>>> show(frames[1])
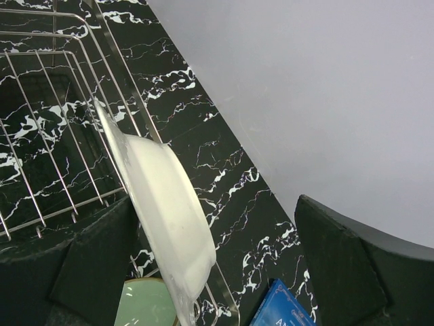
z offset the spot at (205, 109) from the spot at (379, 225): 7.3 cm
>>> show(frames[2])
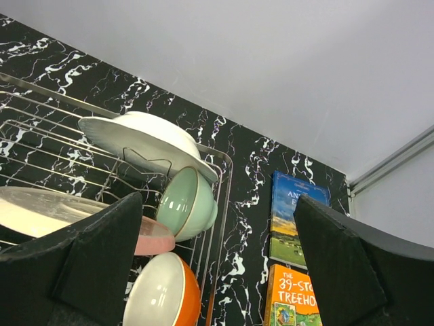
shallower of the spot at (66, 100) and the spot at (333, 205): the spot at (66, 100)
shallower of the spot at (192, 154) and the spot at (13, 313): the spot at (13, 313)
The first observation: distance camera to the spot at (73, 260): 8.0 cm
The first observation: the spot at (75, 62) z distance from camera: 36.8 cm
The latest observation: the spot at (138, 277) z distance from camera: 35.5 cm
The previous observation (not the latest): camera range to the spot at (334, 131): 38.0 cm
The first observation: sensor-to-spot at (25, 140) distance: 30.6 cm
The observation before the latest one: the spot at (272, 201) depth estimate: 50.7 cm
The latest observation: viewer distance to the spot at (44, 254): 6.8 cm
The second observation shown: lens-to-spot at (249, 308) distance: 43.5 cm
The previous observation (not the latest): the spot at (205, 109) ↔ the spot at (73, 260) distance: 42.2 cm
